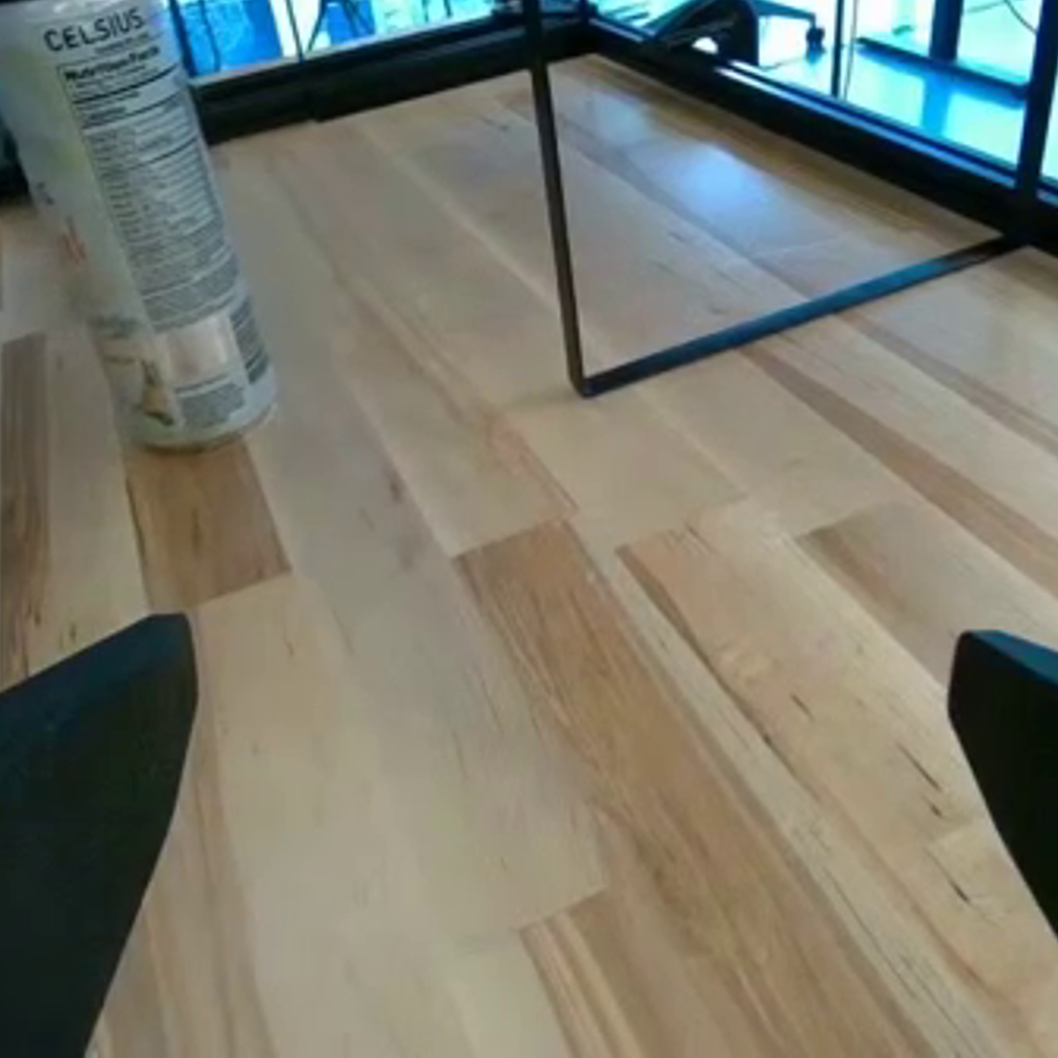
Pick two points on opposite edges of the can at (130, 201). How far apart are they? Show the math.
Actual span ≈ 5.1 cm
Opposite edges: (56, 226), (212, 174)
Span in pixels = sqrt((212 - 56)^2 + (226 - 174)^2) = 164 px
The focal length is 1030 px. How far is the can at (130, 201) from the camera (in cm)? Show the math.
Distance from the camera = focal length * actual span / span in pixels = 1030 * 5.1 / 164 = 32.0 cm
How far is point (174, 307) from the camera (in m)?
0.343
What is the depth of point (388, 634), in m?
0.286
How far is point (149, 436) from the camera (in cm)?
37.7
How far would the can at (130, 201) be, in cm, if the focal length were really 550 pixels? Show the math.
Distance from the camera = focal length * actual span / span in pixels = 550 * 5.1 / 164 = 17.1 cm
